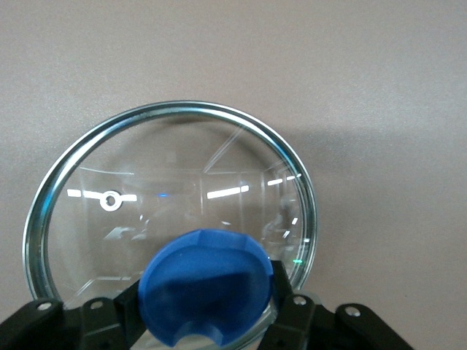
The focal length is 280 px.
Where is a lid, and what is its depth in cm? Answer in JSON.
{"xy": [166, 170], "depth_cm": 19.0}
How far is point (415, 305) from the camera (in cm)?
23.8
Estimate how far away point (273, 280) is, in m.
0.134
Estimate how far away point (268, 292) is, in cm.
13.2
